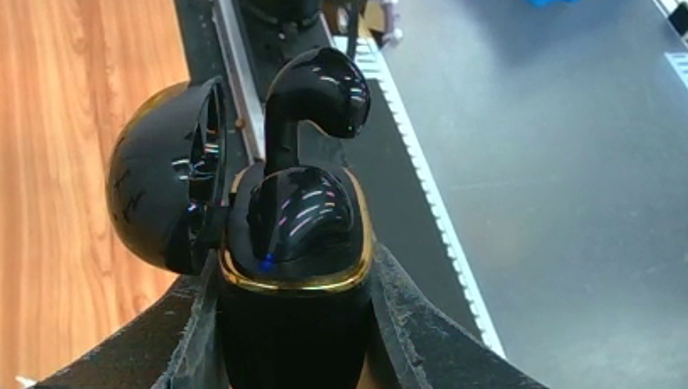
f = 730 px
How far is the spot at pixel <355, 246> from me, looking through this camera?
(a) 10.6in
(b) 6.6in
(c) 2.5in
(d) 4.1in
d
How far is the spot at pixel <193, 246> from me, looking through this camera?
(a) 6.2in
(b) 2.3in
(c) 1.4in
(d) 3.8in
d
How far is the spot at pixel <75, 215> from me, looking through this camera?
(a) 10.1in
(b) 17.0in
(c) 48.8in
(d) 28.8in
b
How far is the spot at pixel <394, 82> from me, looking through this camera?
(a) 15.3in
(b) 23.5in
b
